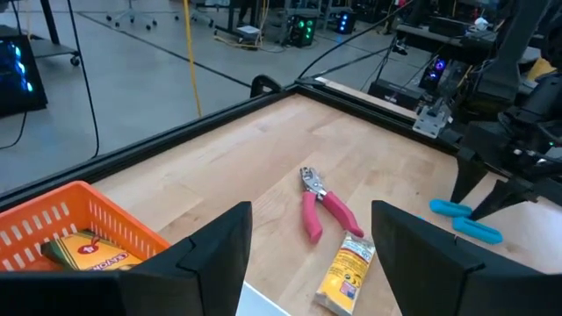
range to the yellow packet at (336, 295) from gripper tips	0.18 m
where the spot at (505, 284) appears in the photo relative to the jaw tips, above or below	below
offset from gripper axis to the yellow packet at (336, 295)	right by 0.04 m and down by 0.14 m
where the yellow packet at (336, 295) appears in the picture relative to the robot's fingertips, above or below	below
